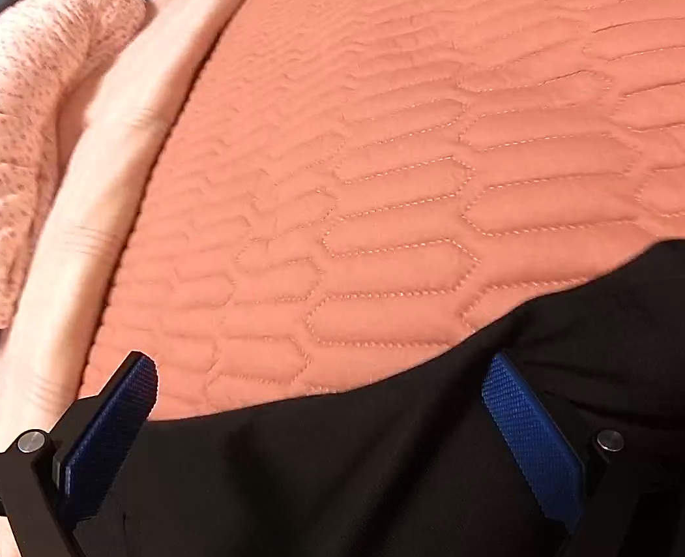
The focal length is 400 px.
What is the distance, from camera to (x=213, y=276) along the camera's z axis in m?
0.181

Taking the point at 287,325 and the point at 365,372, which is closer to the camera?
the point at 365,372

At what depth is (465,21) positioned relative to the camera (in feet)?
0.504

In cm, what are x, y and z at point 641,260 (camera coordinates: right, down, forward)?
(7.6, -0.3, 8.2)

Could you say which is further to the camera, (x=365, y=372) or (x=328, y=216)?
(x=328, y=216)

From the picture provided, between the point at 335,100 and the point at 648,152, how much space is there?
144 millimetres

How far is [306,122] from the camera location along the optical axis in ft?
0.624

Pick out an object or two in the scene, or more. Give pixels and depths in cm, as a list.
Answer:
- quilted salmon bedspread (478, 98): 13.2 cm

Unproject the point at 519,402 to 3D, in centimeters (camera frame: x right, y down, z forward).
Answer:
(4.1, 2.9, 8.6)

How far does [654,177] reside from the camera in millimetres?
84

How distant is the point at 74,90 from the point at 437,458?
0.755m

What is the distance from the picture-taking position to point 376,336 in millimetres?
120

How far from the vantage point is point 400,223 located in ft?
0.431

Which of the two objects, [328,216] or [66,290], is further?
[66,290]

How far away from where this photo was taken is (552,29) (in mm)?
123

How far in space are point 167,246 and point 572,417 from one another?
0.717 feet

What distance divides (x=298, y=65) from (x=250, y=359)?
18.1cm

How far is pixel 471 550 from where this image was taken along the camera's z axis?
0.083m
